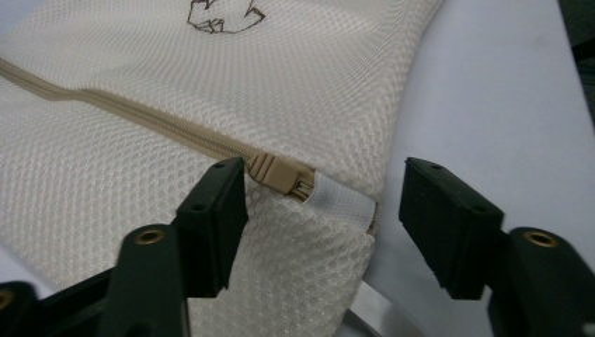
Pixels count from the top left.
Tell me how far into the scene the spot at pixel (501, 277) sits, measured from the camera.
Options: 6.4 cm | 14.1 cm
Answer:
6.4 cm
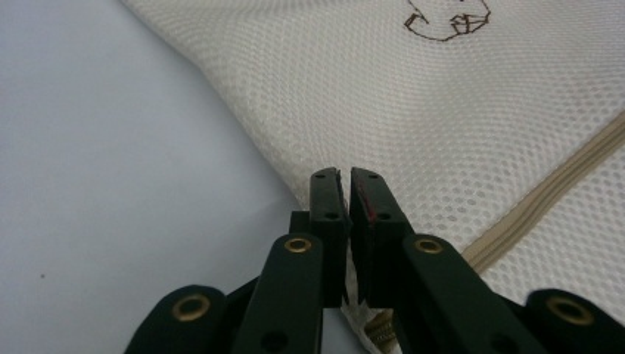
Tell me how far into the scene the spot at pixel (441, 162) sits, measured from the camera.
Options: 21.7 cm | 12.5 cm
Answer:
12.5 cm
